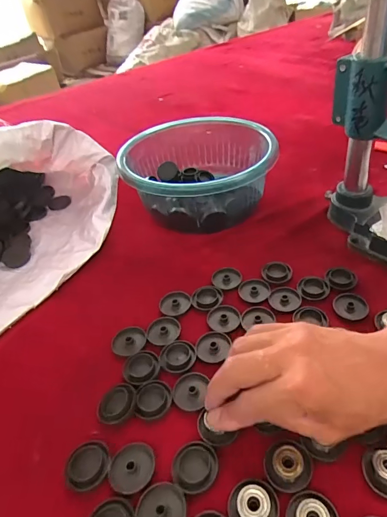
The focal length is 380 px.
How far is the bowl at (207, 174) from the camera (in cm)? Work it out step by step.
Endpoints: (115, 157), (278, 156)
Real span ≈ 23.2 cm
Span in the image = √((278 - 115)² + (157 - 156)²) = 163 px
Distance from the camera = focal length · real span / span in the image = 380 · 23.2 / 163 = 54.1 cm
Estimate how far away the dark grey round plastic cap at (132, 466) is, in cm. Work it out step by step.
Endpoints: (131, 443), (131, 495)
Real span ≈ 3.8 cm
Span in the image = 495 - 443 = 52 px
Distance from the camera = focal length · real span / span in the image = 380 · 3.8 / 52 = 27.8 cm
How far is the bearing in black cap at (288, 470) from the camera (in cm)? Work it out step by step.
Endpoints: (288, 440), (288, 493)
Real span ≈ 3.7 cm
Span in the image = 493 - 440 = 53 px
Distance from the camera = focal length · real span / span in the image = 380 · 3.7 / 53 = 26.5 cm
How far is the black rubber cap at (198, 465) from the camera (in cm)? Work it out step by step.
Endpoints: (195, 442), (195, 495)
Real span ≈ 3.8 cm
Span in the image = 495 - 442 = 53 px
Distance from the camera = focal length · real span / span in the image = 380 · 3.8 / 53 = 27.2 cm
